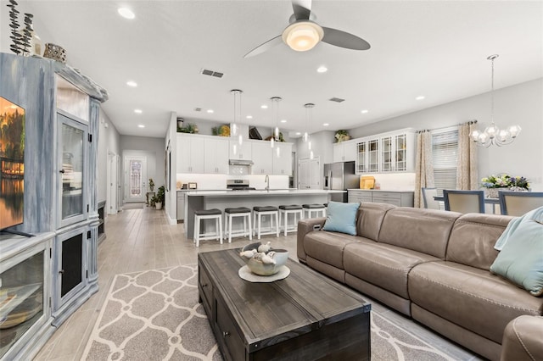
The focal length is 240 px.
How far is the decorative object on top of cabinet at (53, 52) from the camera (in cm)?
203.1
